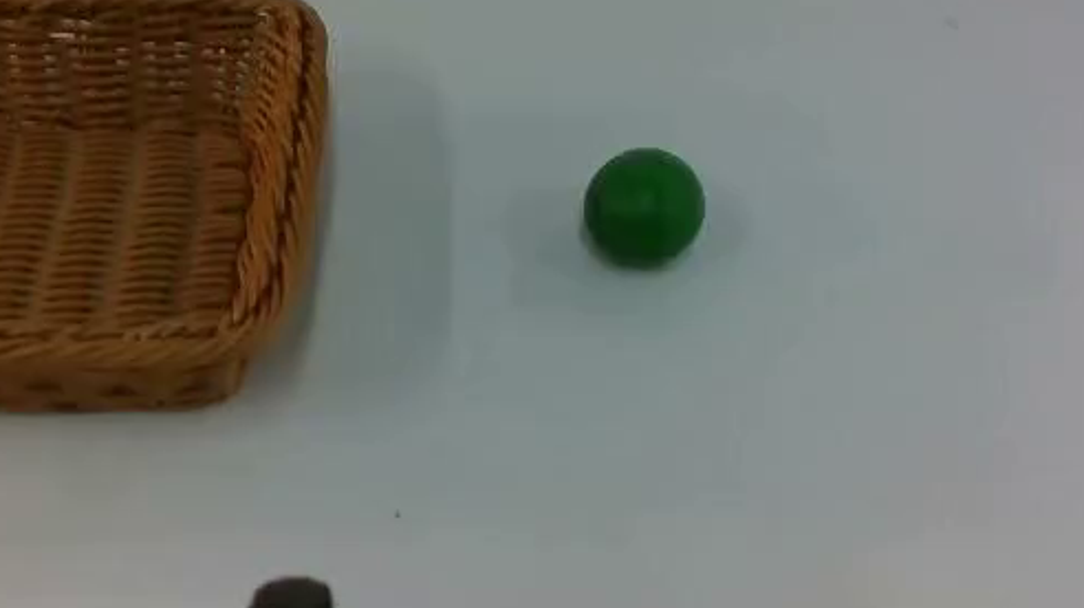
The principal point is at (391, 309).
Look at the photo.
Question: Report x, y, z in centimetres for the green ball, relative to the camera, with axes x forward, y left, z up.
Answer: [47.7, -9.0, 3.8]

